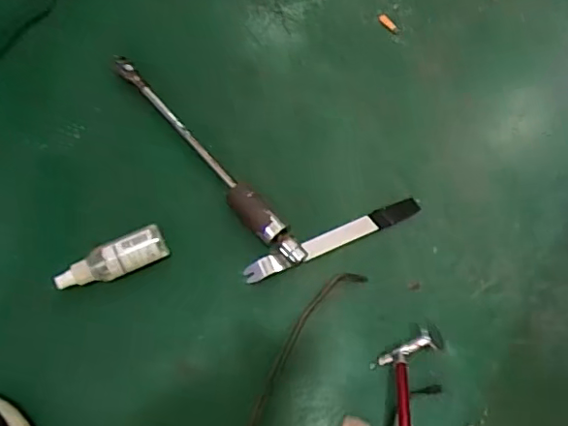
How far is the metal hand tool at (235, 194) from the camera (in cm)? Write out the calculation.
Edges: (116, 69), (301, 262)
Actual span parallel to the image plane ~ 35.4 cm
Span in pixels = sqrt((301 - 116)**2 + (262 - 69)**2) = 267 px
Focal length ~ 570 px
Distance = focal length * actual span / span in pixels = 570 * 35.4 / 267 = 75.6 cm
